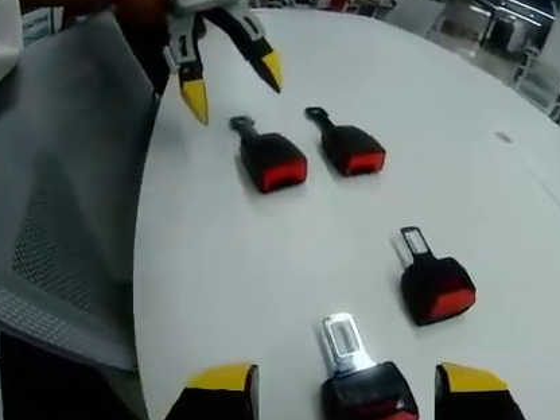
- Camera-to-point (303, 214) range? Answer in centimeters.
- 26.8 centimeters
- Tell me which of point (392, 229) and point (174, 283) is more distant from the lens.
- Point (392, 229)
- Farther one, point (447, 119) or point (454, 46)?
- Point (454, 46)
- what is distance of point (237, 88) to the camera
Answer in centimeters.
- 47.8 centimeters
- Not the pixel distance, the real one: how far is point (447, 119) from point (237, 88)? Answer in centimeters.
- 40.8 centimeters
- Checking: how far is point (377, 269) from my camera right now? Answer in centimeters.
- 22.6 centimeters
